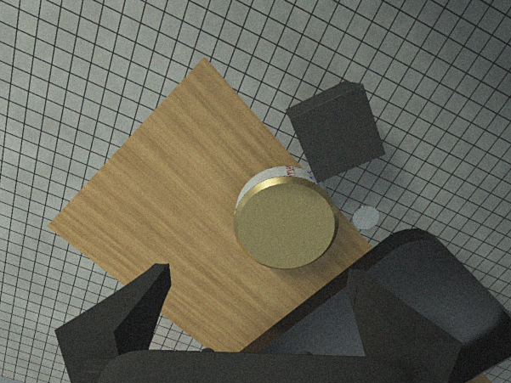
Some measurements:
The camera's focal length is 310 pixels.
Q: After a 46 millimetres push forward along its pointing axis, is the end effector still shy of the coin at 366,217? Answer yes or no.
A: yes
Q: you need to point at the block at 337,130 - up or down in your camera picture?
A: up
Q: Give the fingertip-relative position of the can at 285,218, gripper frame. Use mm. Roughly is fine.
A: right by 20 millimetres; up by 3 millimetres; forward by 71 millimetres
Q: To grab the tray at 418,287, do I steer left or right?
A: right
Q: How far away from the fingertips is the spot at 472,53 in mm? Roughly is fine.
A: about 222 millimetres
